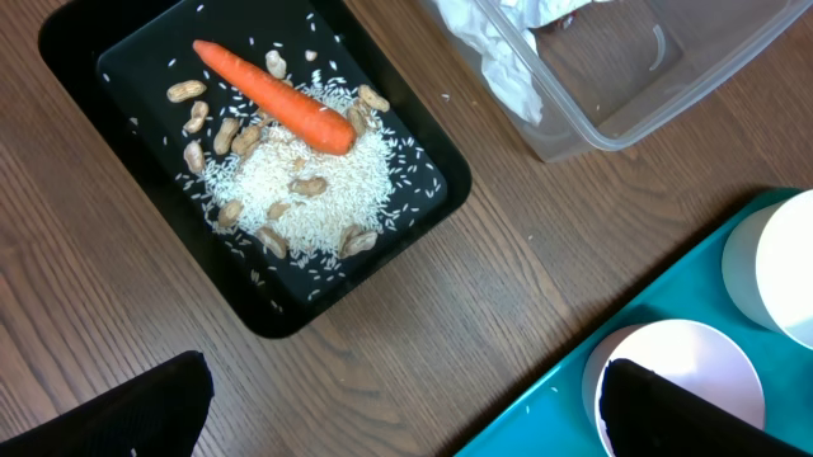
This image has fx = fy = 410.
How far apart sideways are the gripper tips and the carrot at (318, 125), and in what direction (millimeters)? left by 62mm
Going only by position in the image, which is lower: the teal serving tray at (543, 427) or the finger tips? the teal serving tray at (543, 427)
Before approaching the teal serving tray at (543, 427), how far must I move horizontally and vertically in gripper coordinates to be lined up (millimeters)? right by 105mm / down by 206mm
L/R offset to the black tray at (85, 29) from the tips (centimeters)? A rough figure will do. left by 23cm
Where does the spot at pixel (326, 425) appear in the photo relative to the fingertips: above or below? below
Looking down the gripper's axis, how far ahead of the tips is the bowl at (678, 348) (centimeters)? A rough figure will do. approx. 17cm
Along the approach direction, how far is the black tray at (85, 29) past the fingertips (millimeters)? approx. 255mm
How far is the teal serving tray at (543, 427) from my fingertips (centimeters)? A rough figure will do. approx. 27cm
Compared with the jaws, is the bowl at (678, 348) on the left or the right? right
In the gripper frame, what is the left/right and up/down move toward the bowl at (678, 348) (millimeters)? right by 203mm / down by 142mm
